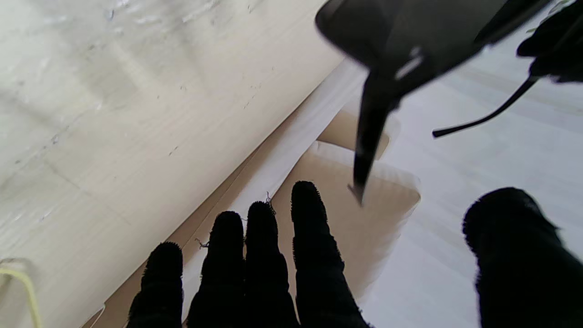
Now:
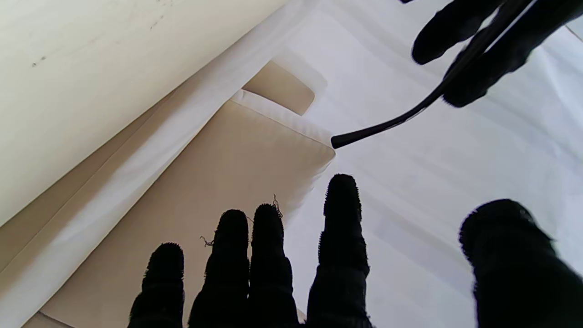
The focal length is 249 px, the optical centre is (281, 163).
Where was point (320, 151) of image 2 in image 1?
[404, 193]
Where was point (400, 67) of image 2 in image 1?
[481, 95]
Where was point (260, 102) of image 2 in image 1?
[334, 151]
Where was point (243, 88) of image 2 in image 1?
[318, 140]
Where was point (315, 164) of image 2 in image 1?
[399, 209]
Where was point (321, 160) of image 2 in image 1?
[404, 204]
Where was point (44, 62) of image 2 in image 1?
[176, 151]
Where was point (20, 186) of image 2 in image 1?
[149, 243]
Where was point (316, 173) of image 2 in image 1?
[401, 219]
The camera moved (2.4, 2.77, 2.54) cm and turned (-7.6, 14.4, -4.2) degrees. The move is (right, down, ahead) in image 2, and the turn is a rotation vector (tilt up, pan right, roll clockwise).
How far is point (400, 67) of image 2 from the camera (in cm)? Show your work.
Match in image 1: (481, 95)
Lens distortion: small
Without the rotation = (481, 95) rotated by (7.6, -14.4, 4.2) degrees = (404, 83)
Shift in y = 83 - 67 = 16 px
Pixels from centre = 83 - 163 = -80 px
Depth = (focal length * move down - pixels from centre * move ahead) / shift = (249 * 2.77 - (-80) * 2.54) / 16 = (689.73 - (-203.2)) / 16 = 892.93 / 16 = 55.8 cm
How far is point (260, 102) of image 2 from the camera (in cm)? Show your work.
Match in image 1: (334, 151)
Lens distortion: small
Without the rotation = (334, 151) rotated by (7.6, -14.4, 4.2) degrees = (273, 120)
Shift in y = 120 - 102 = 18 px
Pixels from centre = 120 - 163 = -43 px
Depth = (focal length * move down - pixels from centre * move ahead) / shift = (249 * 2.77 - (-43) * 2.54) / 18 = (689.73 - (-109.22)) / 18 = 798.95 / 18 = 44.4 cm
